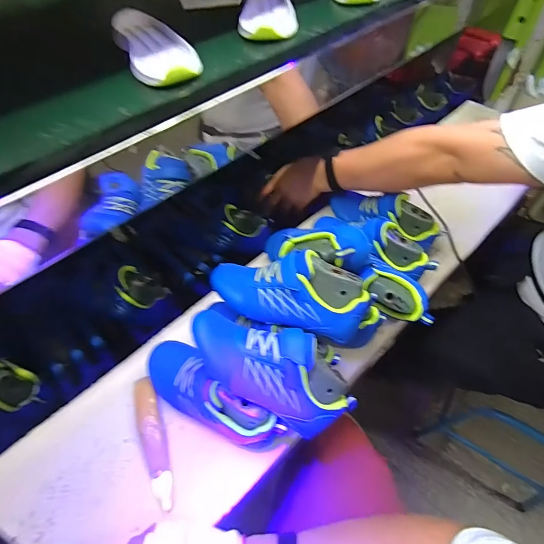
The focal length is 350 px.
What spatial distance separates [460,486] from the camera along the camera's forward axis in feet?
3.300

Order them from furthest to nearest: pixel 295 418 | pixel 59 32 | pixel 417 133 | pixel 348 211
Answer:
1. pixel 59 32
2. pixel 348 211
3. pixel 417 133
4. pixel 295 418

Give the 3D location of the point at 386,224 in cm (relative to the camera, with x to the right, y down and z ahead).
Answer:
(18.3, -7.5, 56.0)

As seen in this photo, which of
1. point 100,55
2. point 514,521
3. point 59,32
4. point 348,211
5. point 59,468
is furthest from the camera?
point 514,521

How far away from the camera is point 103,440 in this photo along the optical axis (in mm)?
475

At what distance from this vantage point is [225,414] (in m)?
0.433

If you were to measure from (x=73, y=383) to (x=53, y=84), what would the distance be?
64.4 centimetres

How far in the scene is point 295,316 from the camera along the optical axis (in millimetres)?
439

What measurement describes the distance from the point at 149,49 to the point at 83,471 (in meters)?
0.571

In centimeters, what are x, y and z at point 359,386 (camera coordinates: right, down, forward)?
(32.2, 42.1, 129.3)

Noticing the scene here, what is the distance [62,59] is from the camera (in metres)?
0.777

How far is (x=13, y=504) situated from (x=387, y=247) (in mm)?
616

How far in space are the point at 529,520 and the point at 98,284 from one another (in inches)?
49.72

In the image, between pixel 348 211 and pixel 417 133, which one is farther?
pixel 348 211

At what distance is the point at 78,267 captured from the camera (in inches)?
26.61

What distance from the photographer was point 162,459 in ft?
1.496

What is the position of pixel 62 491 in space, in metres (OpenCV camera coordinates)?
(-0.265, 0.277, 0.444)

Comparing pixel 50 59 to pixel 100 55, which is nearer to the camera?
pixel 50 59

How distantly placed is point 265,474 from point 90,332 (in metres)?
0.418

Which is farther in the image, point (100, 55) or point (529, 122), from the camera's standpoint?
point (100, 55)

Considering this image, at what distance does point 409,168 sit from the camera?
53.4 cm

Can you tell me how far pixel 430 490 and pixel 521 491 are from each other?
0.261m

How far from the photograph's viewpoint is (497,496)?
1.033m
